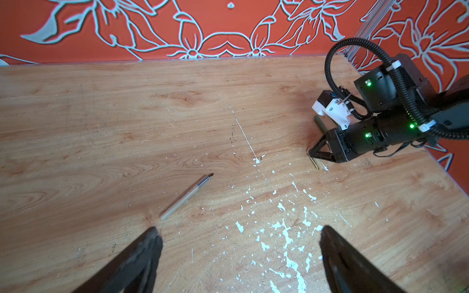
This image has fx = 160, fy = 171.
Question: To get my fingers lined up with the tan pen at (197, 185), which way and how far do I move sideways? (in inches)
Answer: left: 3.1 inches

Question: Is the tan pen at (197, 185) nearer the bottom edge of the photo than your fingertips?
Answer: no

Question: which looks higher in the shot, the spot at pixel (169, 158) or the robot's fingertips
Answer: the spot at pixel (169, 158)

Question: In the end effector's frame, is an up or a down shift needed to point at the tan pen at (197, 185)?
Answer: down

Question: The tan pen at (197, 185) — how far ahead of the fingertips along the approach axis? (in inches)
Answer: roughly 7.7 inches

